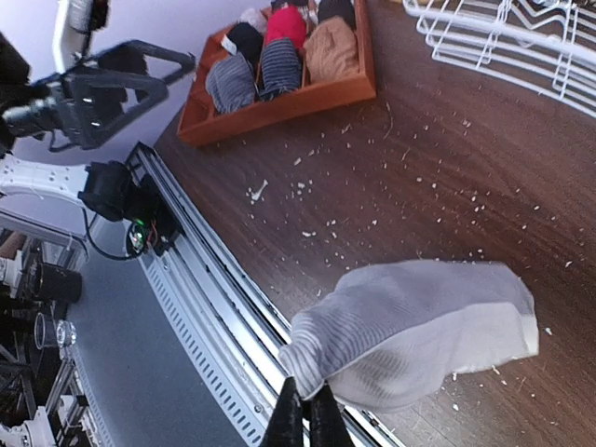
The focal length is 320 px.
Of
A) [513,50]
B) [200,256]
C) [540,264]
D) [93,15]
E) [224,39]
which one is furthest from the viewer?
[224,39]

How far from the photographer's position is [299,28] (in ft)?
1.427

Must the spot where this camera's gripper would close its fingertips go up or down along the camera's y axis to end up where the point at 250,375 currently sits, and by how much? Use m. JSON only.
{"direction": "down", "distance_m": 0.139}

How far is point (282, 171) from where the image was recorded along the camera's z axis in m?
0.432

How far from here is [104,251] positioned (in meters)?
0.607

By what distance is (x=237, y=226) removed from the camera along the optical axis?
0.442 m

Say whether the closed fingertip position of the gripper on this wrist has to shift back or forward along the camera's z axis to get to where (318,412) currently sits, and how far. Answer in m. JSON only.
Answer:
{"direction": "back", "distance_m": 0.020}

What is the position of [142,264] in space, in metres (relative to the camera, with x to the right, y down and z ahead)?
(-0.293, 0.078, 0.525)

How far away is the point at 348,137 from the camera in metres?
0.398

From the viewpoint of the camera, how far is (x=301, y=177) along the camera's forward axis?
16.29 inches

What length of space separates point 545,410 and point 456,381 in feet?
0.335

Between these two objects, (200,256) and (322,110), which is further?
(200,256)

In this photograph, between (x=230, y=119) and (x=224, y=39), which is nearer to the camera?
(x=230, y=119)

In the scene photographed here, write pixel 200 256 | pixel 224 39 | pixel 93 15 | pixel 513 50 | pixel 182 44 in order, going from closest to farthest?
pixel 93 15, pixel 513 50, pixel 200 256, pixel 224 39, pixel 182 44

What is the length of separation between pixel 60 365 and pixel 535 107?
1.113 m

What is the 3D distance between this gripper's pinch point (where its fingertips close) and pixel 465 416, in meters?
0.257

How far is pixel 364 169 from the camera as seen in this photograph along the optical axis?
373 mm

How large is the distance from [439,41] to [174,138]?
0.511 metres

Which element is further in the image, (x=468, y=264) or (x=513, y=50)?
(x=513, y=50)

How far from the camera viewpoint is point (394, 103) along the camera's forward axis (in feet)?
1.246

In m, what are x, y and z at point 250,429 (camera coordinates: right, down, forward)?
(-0.066, 0.263, 0.337)

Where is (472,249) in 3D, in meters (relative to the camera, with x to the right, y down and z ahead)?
(0.173, 0.028, 0.289)

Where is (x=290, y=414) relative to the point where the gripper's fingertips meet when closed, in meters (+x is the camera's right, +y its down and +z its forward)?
(-0.005, -0.005, -0.021)

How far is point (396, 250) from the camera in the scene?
1.077 feet

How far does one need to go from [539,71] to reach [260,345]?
0.500m

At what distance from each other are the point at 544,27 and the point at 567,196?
0.258 metres

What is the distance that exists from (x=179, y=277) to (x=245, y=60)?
14.05 inches
